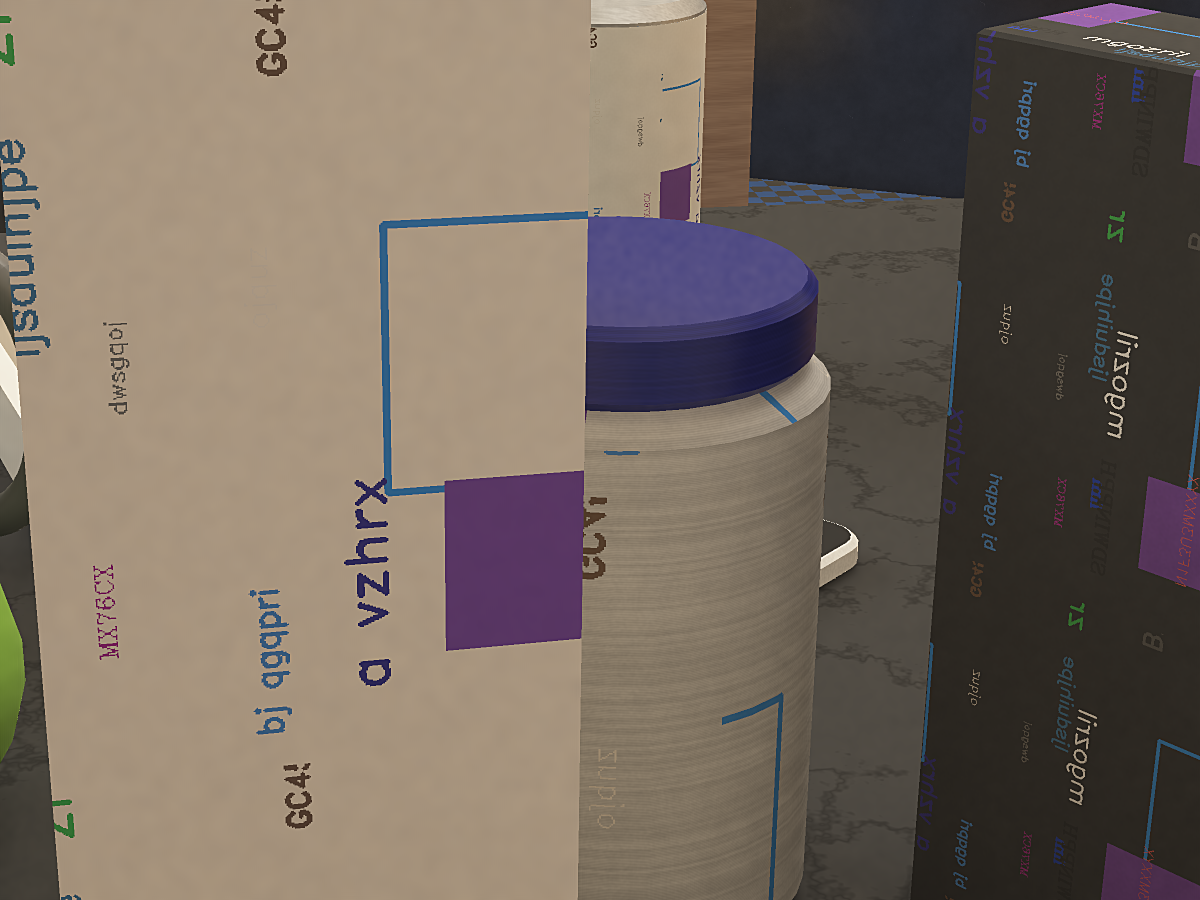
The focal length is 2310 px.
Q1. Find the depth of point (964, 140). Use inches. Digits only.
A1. 146.9

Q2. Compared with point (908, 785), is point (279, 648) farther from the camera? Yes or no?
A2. no

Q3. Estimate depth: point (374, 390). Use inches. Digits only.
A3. 10.0

